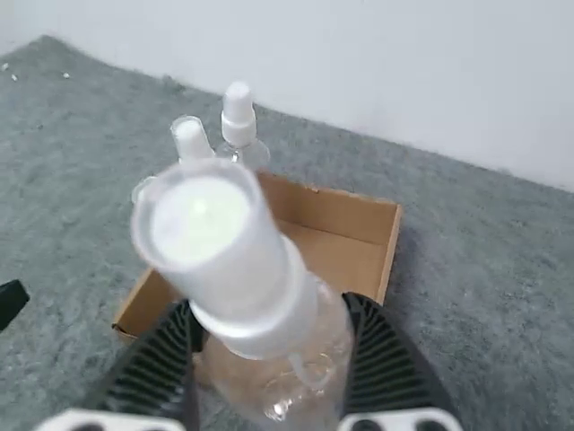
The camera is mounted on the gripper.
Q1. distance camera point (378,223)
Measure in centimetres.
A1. About 32.9 cm.

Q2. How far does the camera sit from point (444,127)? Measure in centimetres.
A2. About 40.7 cm.

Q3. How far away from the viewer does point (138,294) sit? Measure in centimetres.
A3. About 26.5 cm.

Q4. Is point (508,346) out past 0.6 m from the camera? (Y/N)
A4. N.

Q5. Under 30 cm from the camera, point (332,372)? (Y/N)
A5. Y.

